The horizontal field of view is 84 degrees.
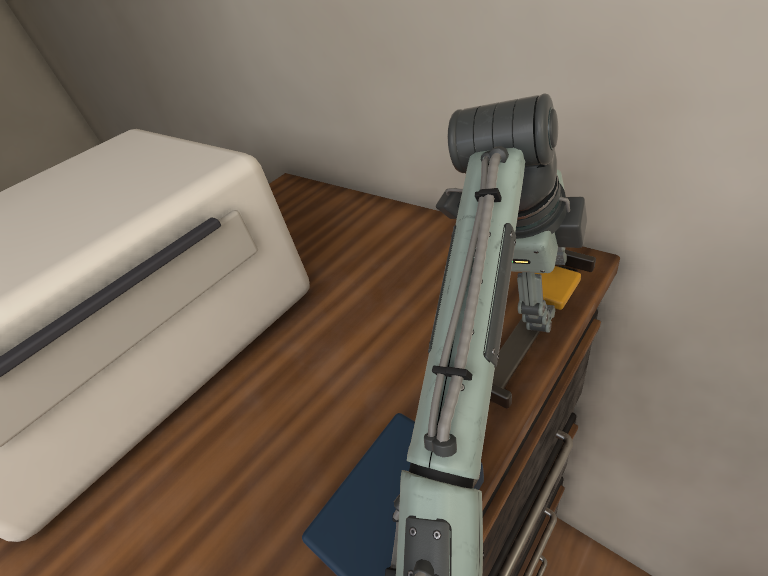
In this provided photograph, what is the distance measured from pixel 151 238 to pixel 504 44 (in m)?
0.431

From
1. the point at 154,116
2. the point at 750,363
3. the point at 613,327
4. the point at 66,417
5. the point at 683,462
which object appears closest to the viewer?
the point at 66,417

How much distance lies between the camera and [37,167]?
1.513 m

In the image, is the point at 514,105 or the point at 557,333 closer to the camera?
the point at 514,105

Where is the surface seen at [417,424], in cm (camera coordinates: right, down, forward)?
(1.9, 7.6, 23.5)

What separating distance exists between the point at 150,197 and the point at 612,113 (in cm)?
49.4

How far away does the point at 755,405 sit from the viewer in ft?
1.864

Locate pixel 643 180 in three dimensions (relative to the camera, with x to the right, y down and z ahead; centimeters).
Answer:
(29.1, -12.1, 47.5)

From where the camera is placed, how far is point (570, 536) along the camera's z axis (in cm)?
115.3

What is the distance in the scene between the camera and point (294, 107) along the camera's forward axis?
0.775m

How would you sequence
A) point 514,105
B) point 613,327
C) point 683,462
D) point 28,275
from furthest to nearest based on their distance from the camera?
point 683,462 → point 613,327 → point 28,275 → point 514,105

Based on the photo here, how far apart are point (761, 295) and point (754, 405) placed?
19.2cm

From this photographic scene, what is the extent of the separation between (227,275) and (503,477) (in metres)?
0.385

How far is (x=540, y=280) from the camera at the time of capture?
40.6 cm

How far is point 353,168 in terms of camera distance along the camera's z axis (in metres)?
0.780

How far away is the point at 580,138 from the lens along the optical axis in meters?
0.490

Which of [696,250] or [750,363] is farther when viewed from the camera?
[750,363]

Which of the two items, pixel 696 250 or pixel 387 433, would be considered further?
pixel 696 250

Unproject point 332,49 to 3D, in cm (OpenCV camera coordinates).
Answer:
(-7.7, -35.7, 63.4)

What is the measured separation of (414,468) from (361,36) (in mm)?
576

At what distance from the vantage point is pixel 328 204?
799mm

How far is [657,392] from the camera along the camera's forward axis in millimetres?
663

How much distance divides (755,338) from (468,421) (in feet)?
1.622
